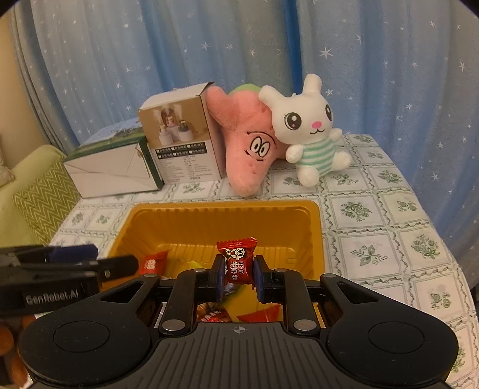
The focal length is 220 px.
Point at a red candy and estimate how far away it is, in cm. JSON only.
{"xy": [237, 259], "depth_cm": 13.9}
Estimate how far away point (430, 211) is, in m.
0.568
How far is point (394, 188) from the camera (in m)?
0.338
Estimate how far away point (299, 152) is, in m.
0.357
